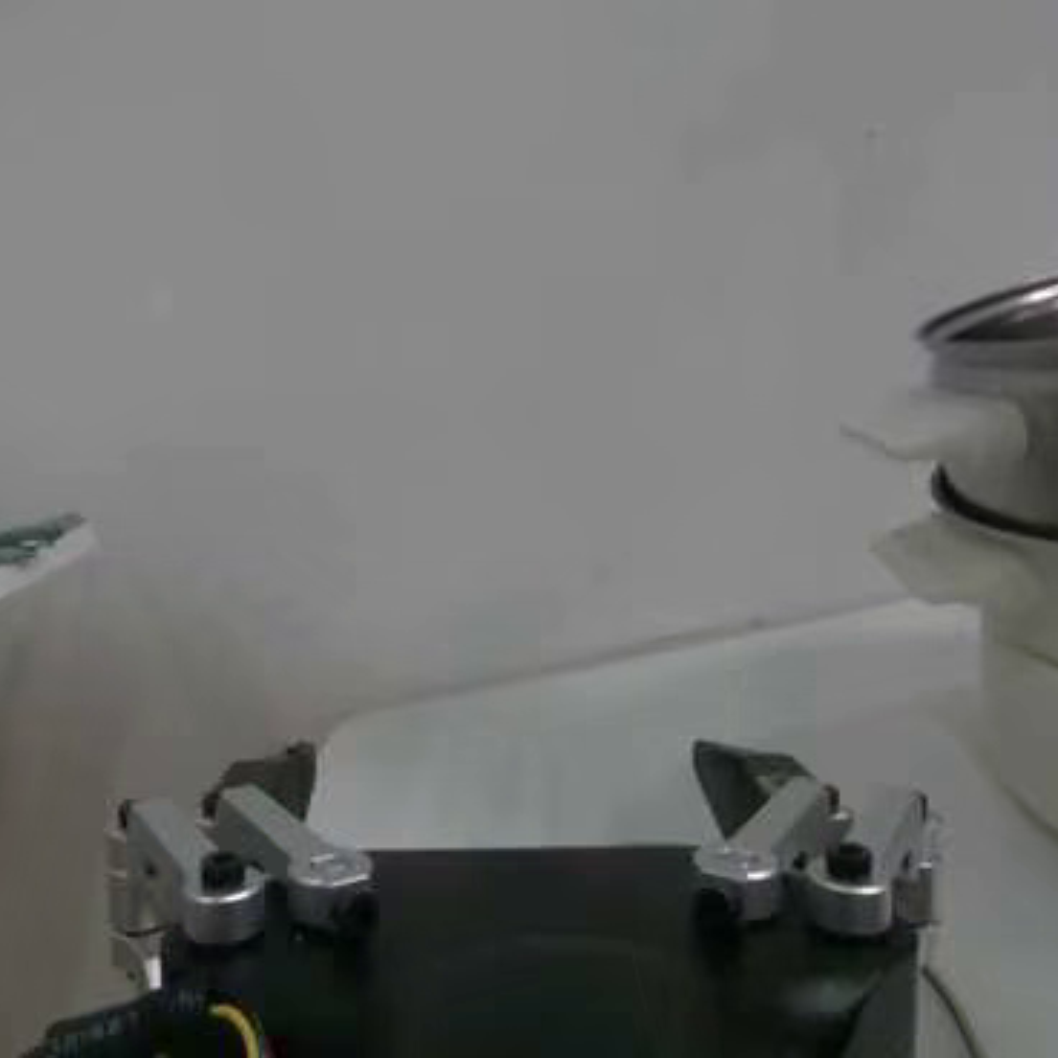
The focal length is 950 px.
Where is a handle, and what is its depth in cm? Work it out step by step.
Position in the image: (944, 559)
Endpoints: (940, 603), (976, 534)
Size in pixels = sqrt((976 - 940)**2 + (603 - 534)**2) = 78 px
Physical size ~ 3.2 cm
Distance = focal length * physical size / size in pixels = 950 * 3.2 / 78 = 39.0 cm
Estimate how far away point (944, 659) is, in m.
0.587
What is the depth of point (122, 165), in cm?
70.1
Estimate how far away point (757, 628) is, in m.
0.715
